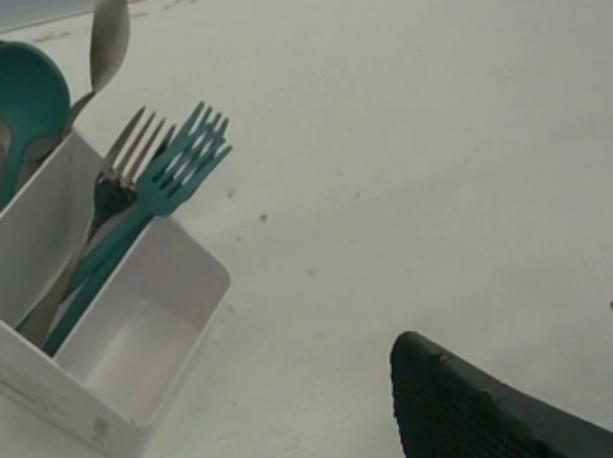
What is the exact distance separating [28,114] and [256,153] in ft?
0.696

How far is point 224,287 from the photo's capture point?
361 millimetres

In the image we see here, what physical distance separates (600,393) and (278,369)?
0.672 feet

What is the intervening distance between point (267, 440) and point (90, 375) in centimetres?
10.3

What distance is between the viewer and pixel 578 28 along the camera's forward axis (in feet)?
2.201

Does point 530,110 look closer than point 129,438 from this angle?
No

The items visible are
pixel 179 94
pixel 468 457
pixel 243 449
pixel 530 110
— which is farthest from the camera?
pixel 530 110

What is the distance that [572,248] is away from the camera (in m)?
0.531

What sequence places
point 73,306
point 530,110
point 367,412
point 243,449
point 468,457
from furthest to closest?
point 530,110
point 367,412
point 243,449
point 73,306
point 468,457

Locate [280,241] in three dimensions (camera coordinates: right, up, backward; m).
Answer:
(-0.018, -0.008, -0.465)

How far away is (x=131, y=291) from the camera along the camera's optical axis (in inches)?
15.62

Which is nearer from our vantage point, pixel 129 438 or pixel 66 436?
pixel 129 438

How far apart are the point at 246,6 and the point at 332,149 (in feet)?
0.478

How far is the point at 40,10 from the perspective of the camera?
520 millimetres

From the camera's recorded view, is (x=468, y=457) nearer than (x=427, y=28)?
Yes

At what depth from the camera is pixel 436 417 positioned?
0.110 meters

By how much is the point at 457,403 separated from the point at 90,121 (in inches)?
16.11

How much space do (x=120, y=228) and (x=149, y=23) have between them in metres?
0.253

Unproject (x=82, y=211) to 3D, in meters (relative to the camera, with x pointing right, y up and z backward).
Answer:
(-0.114, 0.009, -0.360)

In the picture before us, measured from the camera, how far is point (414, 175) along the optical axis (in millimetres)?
527

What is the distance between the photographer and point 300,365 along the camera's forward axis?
0.424m

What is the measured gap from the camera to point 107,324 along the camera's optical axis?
0.390 m

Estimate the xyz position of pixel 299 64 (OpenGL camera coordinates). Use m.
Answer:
(-0.007, 0.123, -0.556)
